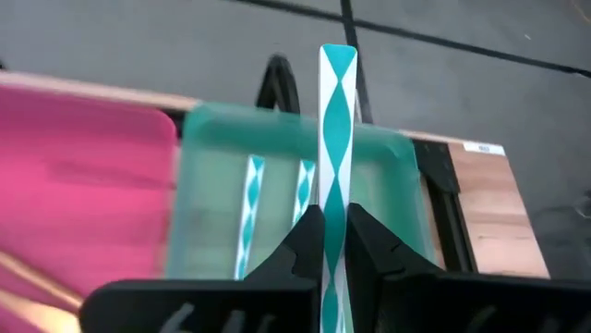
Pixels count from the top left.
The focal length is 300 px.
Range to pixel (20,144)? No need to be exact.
9 inches
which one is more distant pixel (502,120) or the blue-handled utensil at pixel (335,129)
pixel (502,120)
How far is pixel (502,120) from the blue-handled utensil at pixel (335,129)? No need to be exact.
71 inches
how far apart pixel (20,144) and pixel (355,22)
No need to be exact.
62 inches
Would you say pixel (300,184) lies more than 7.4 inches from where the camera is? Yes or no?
yes
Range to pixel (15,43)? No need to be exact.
38 inches
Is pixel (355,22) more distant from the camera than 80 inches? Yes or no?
no
